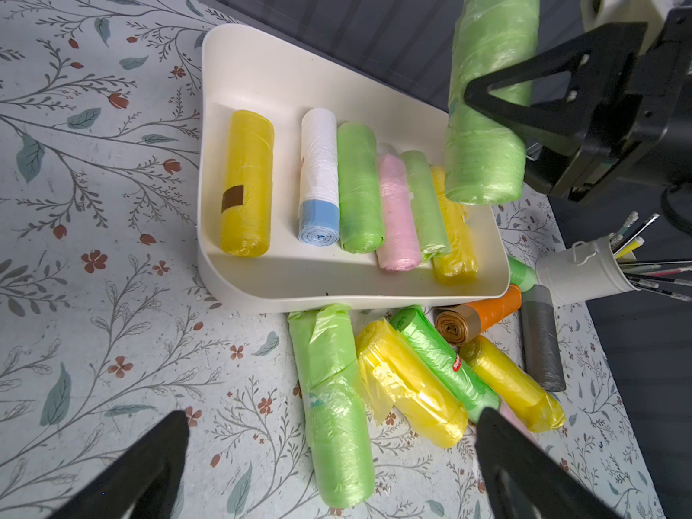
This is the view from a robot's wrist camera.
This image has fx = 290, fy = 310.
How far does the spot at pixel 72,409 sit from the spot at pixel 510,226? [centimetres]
65.0
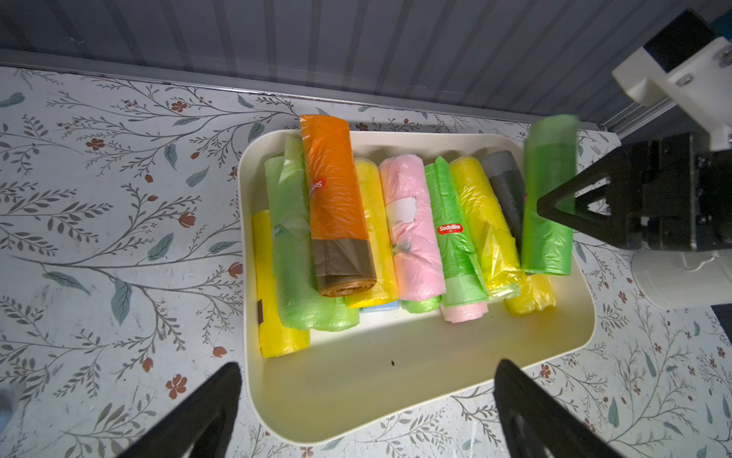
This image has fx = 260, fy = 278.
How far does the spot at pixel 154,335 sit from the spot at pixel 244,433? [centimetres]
11.7
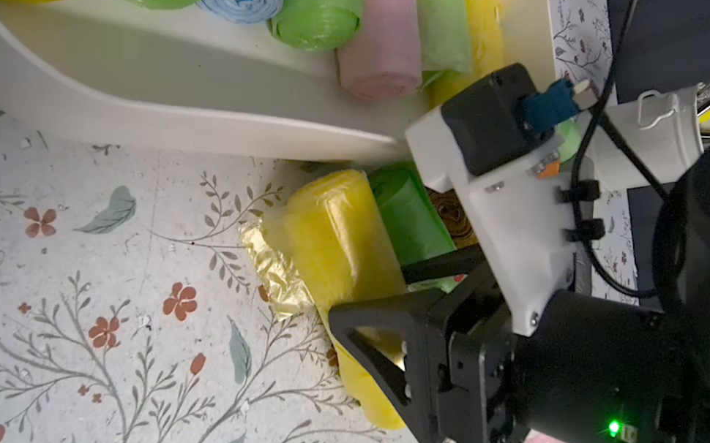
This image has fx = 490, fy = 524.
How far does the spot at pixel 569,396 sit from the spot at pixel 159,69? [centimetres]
21.3
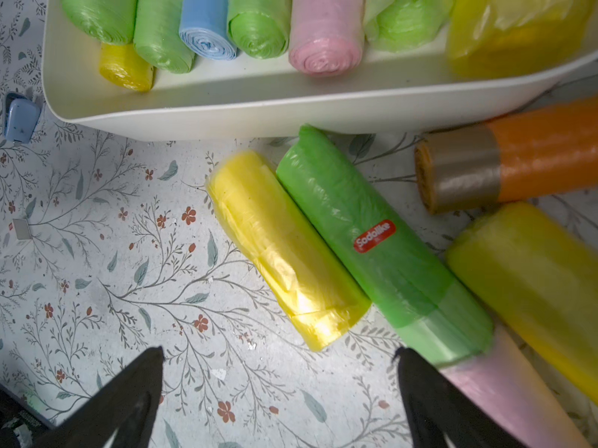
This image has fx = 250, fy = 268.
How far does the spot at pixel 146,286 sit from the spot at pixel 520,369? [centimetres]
29.3
